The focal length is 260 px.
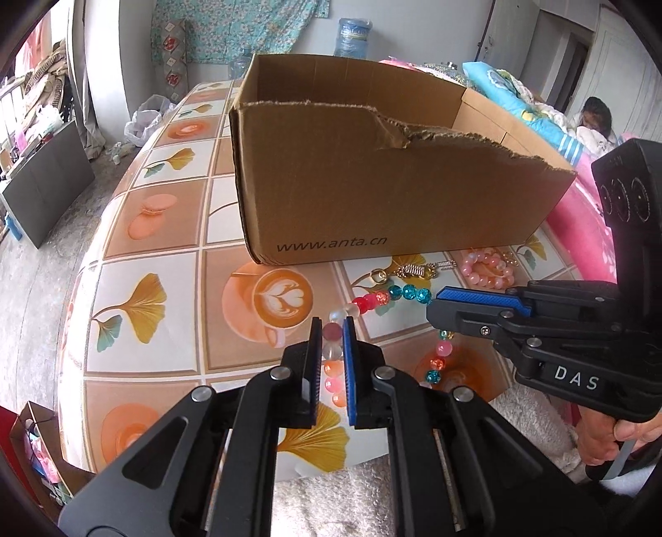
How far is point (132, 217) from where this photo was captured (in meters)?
0.180

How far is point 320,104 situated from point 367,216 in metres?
0.080

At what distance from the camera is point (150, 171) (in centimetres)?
22.3

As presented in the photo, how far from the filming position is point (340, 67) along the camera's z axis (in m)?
0.240

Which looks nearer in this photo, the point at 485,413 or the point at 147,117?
the point at 485,413

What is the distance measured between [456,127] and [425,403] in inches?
15.54

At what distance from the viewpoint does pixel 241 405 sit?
0.062 metres

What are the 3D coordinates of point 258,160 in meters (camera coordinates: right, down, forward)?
(-0.034, -0.047, 0.107)

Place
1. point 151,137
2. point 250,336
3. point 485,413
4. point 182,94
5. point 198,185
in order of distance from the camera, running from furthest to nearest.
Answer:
point 182,94 → point 151,137 → point 198,185 → point 250,336 → point 485,413

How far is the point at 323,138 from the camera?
0.342ft

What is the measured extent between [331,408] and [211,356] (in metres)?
0.075

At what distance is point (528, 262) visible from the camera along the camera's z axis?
224 mm

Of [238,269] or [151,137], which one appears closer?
[238,269]

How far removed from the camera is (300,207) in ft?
0.454

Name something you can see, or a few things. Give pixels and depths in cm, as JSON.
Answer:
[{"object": "tiled tabletop", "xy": [165, 351], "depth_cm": 12.4}]

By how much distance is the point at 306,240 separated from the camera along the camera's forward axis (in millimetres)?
162

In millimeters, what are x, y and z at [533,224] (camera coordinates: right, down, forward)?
(219, -43, 210)

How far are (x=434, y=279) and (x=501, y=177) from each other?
0.096m
